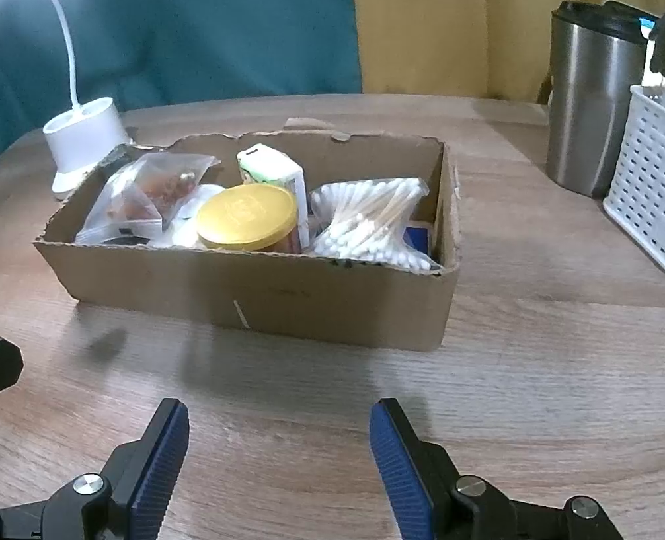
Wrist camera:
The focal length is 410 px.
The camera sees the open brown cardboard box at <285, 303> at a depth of 206 millimetres.
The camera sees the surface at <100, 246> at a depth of 197 millimetres.
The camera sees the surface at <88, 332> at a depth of 244 millimetres.
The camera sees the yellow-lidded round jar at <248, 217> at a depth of 211 millimetres.
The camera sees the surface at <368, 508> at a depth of 162 millimetres.
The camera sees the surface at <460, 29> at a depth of 410 millimetres.
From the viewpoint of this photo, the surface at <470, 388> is 202 millimetres away.
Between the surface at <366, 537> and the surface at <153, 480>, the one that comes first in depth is the surface at <153, 480>.
